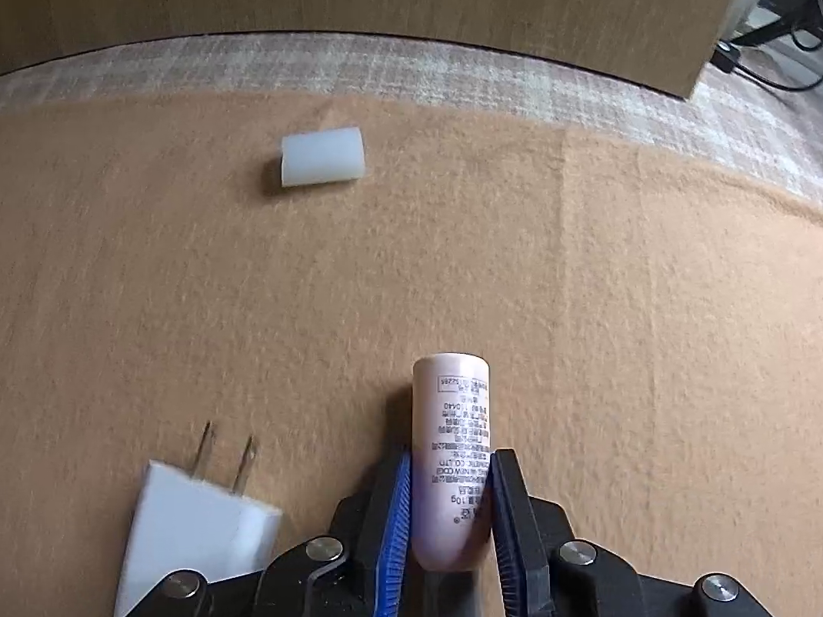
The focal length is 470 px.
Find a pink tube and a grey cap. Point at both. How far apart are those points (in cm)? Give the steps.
Pink tube: pixel (449, 381), depth ≈ 11.6 cm
Grey cap: pixel (449, 593), depth ≈ 10.4 cm
Offset in the image plane ≈ 5.2 cm
Depth offset = 11.6 - 10.4 = 1.2 cm
Straight-line distance = √(offset in the image plane² + depth offset²) = √(5.2² + 1.2²) = 5.3 cm
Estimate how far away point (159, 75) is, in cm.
18.0
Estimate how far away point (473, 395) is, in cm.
11.7
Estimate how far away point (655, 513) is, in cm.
12.7
